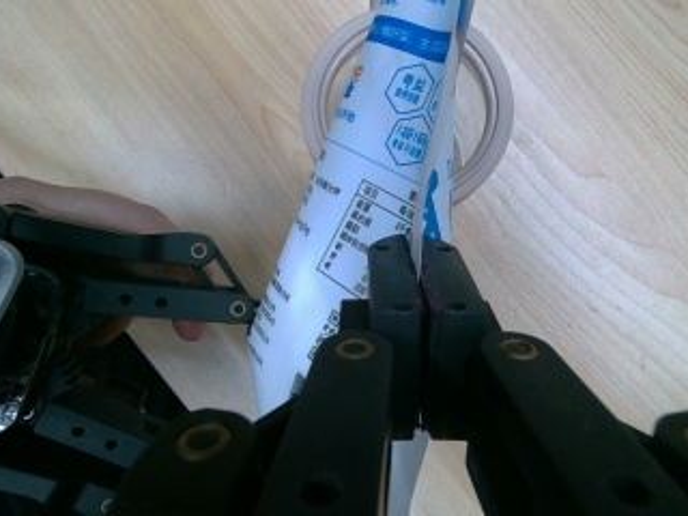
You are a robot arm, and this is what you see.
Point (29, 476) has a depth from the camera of 12.5 cm.
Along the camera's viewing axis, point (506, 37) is 26.2 cm out.
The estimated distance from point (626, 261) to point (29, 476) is 28.1 cm.
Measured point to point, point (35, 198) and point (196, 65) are 13.0 cm apart.
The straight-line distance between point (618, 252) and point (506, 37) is 13.8 cm.
